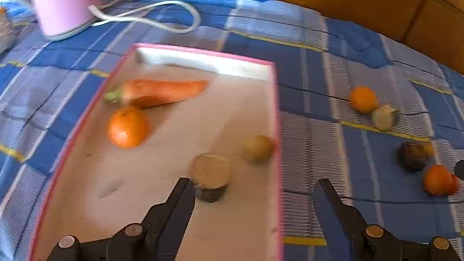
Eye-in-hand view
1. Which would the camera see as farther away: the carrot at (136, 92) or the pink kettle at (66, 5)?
The pink kettle is the more distant one.
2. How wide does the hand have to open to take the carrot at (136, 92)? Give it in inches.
The carrot at (136, 92): about 1.0 inches.
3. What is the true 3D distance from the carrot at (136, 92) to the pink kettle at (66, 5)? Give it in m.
Close to 0.273 meters.
